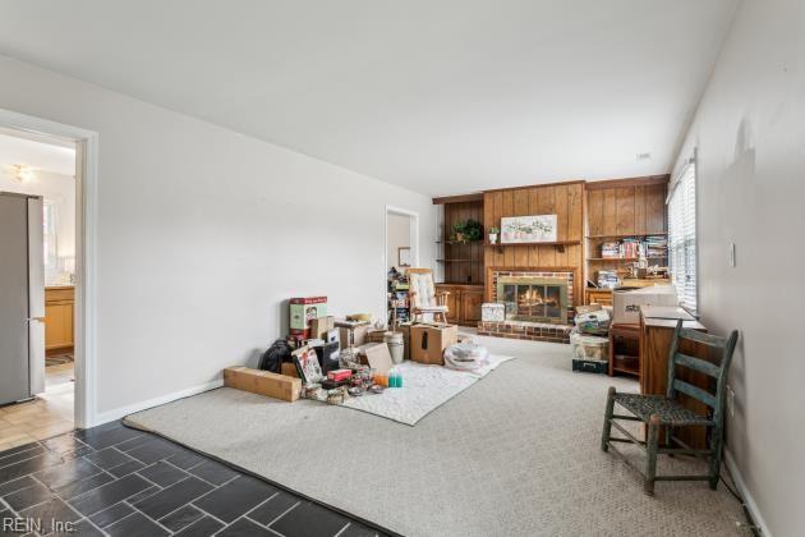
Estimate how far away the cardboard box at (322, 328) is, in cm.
423.0
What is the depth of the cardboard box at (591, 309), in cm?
518.4
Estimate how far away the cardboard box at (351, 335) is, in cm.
446.9
